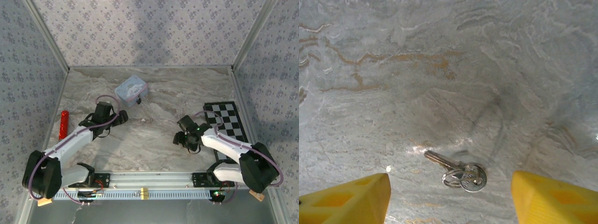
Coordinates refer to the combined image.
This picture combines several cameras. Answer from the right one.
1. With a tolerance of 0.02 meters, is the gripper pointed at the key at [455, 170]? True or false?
True
